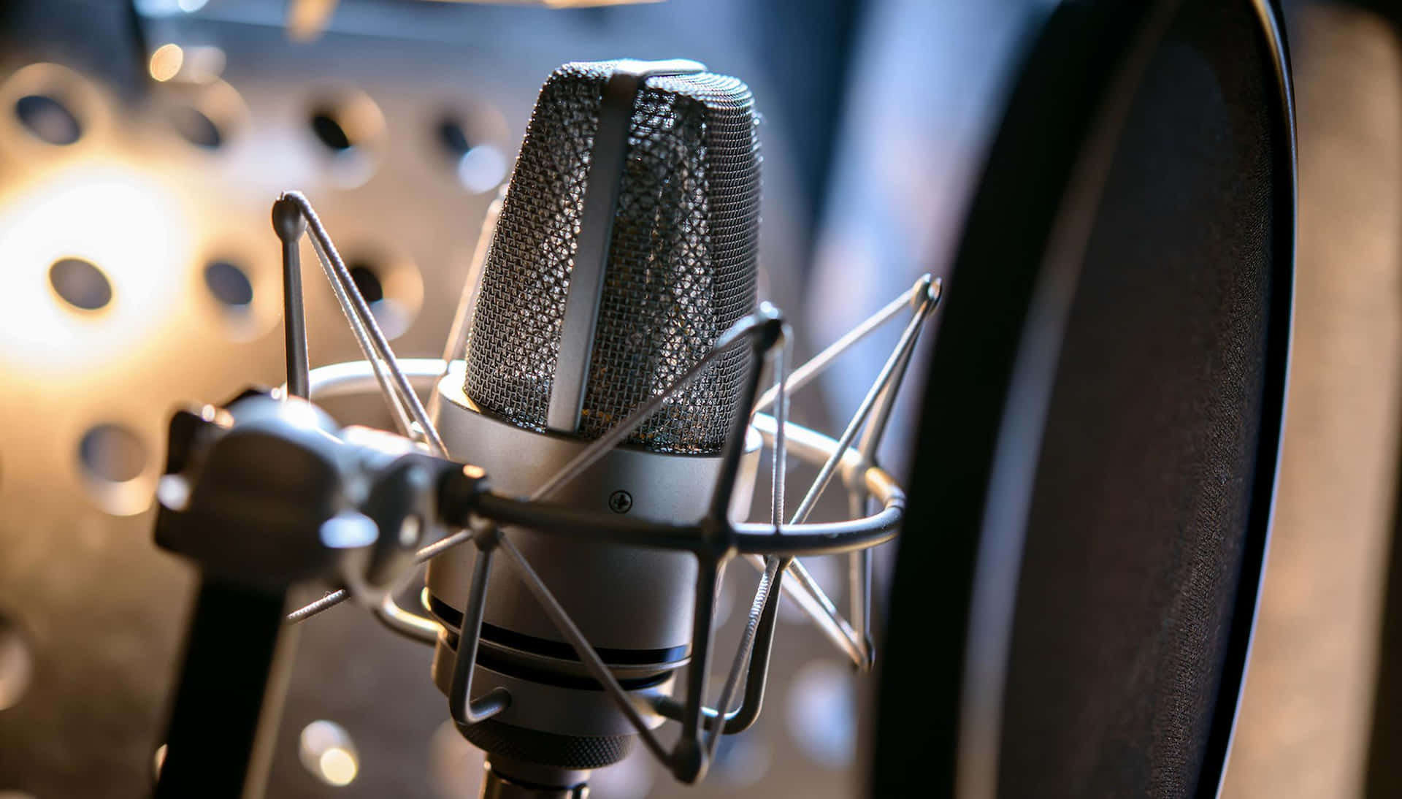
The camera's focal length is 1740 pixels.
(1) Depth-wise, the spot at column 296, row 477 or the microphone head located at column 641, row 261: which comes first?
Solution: spot at column 296, row 477
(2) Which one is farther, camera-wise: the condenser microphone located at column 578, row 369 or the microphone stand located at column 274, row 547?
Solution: condenser microphone
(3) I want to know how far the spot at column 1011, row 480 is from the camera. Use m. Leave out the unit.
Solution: 0.270
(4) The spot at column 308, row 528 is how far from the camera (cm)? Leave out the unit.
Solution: 30.3
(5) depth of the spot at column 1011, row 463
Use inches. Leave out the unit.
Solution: 10.6
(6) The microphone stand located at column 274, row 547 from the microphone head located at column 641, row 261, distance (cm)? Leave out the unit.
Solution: 10.5
